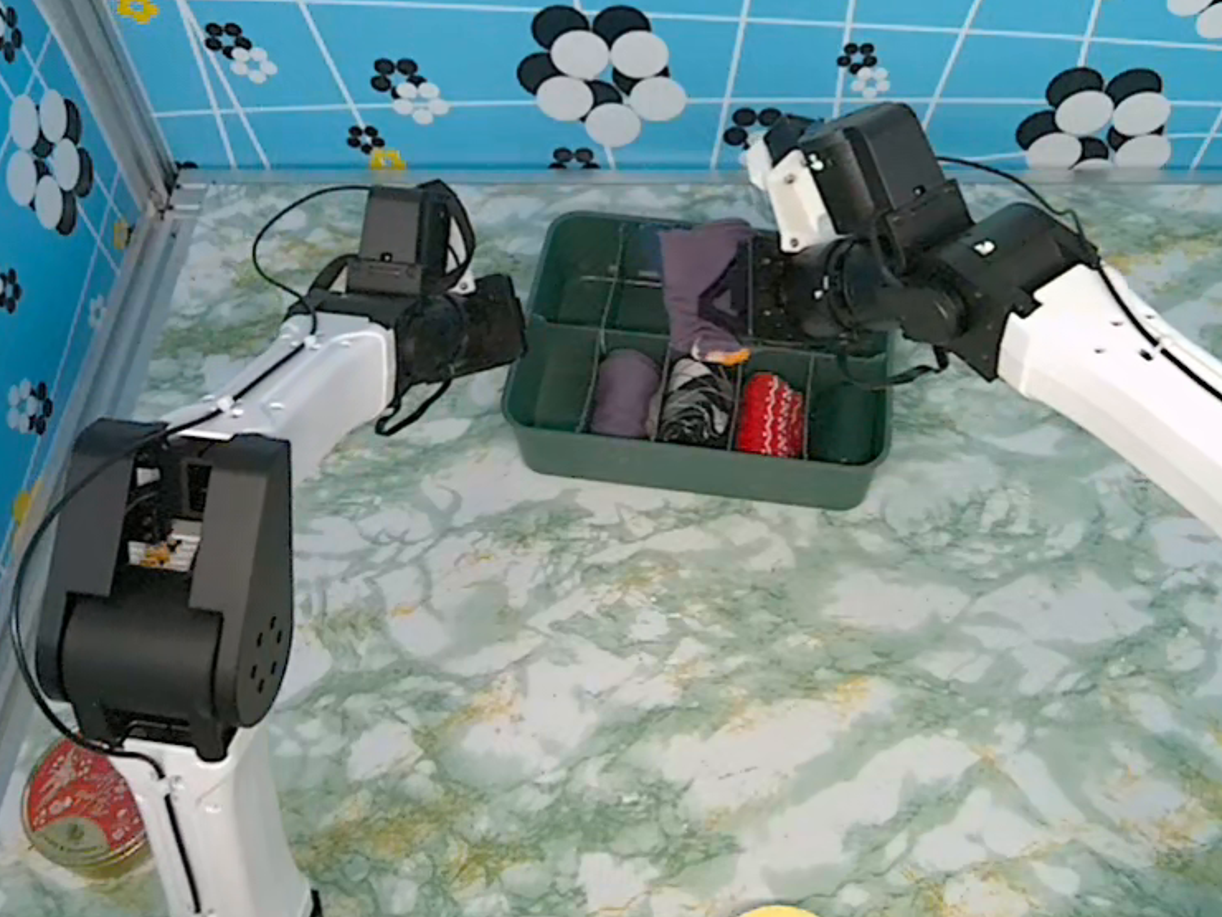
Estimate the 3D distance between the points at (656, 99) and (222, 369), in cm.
47.8
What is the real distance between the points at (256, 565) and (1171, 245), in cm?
93.9
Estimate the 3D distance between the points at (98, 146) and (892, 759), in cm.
89.9
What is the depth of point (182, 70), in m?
1.161
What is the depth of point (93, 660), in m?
0.515
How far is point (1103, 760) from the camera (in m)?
0.865
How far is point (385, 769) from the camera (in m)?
0.867
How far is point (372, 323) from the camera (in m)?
0.709
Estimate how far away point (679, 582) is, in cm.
95.4
